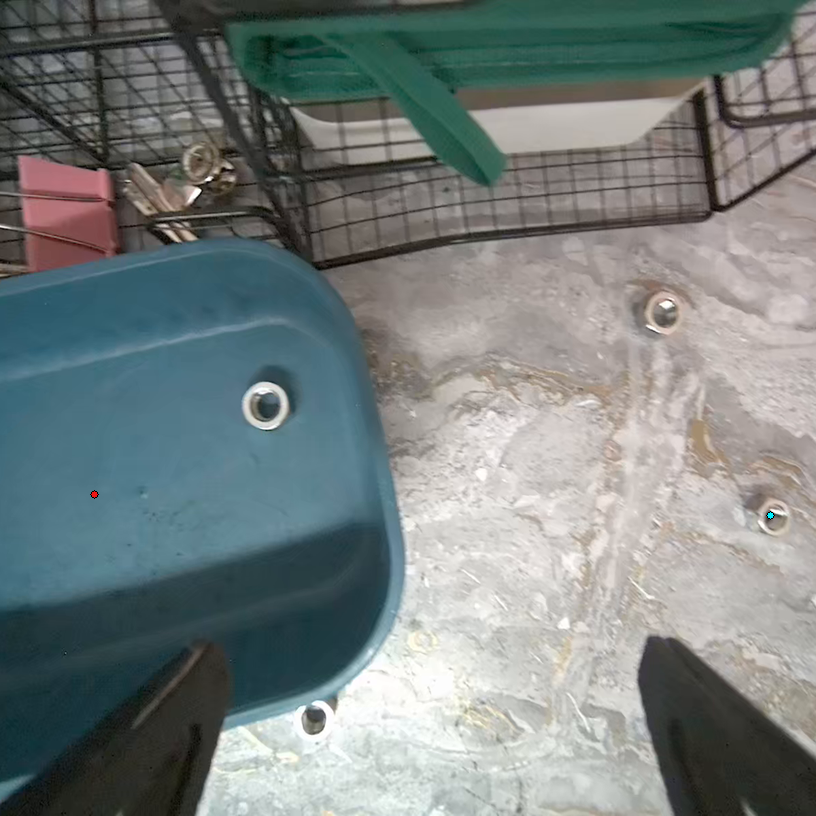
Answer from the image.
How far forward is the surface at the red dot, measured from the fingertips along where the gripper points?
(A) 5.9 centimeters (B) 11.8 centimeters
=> (B)
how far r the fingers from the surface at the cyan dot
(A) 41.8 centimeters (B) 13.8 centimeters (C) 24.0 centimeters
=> (C)
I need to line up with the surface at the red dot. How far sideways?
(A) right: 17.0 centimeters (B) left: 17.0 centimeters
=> (B)
